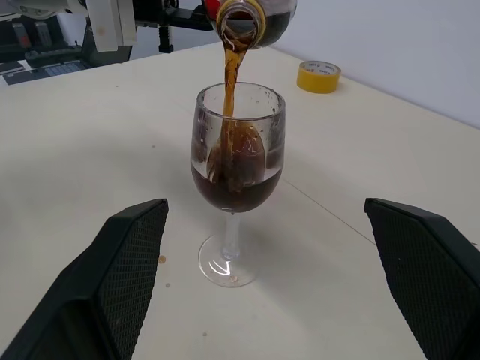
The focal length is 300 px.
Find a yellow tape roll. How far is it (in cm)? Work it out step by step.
Position in the image: (317, 76)
Endpoints: (297, 72), (338, 82)
Size in the image = sqrt((338 - 297)^2 + (82 - 72)^2) = 42 px
Actual size ≈ 9.0 cm
Distance = focal length * actual size / size in the image = 300 * 9.0 / 42 = 64.3 cm
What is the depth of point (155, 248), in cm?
9.0
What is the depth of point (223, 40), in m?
0.17
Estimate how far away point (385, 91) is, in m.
0.68
